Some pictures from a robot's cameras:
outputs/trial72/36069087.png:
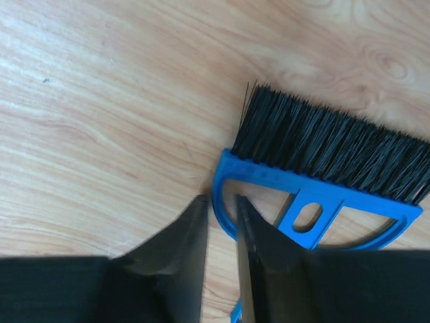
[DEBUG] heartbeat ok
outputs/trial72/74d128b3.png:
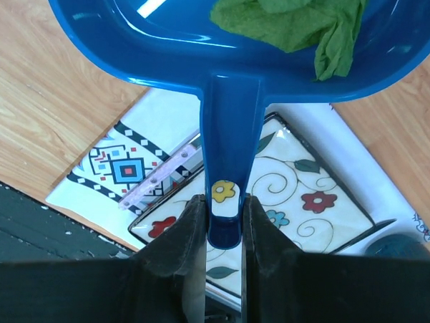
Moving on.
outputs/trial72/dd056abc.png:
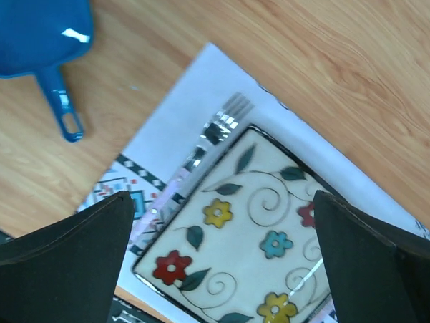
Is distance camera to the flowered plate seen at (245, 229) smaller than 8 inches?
No

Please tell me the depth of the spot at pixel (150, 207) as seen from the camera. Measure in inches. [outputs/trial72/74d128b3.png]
13.3

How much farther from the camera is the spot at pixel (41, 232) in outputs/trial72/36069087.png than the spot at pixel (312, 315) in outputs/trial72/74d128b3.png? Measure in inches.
4.9

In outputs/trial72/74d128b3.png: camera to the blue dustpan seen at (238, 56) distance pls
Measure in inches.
4.3

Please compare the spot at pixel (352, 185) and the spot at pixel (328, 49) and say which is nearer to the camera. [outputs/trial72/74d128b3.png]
spot at pixel (328, 49)

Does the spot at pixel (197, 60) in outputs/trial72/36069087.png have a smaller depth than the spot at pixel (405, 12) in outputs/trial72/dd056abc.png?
Yes

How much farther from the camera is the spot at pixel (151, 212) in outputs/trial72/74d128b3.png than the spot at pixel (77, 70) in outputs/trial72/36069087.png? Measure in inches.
8.7

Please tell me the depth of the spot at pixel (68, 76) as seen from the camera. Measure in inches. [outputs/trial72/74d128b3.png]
10.6

